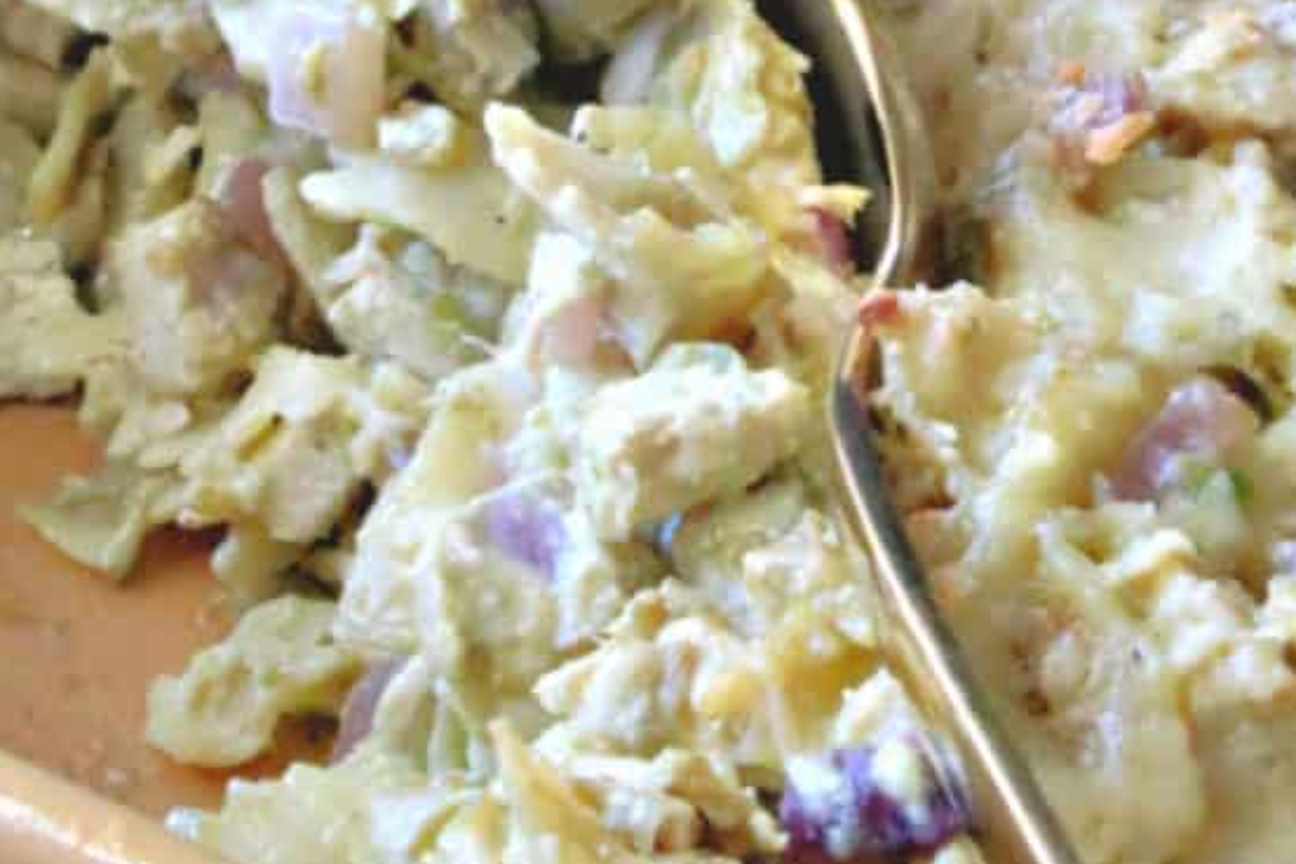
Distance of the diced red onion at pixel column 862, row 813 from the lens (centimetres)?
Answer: Roughly 38.6 centimetres from the viewpoint.
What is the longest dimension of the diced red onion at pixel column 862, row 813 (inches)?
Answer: Maybe 0.7 inches.
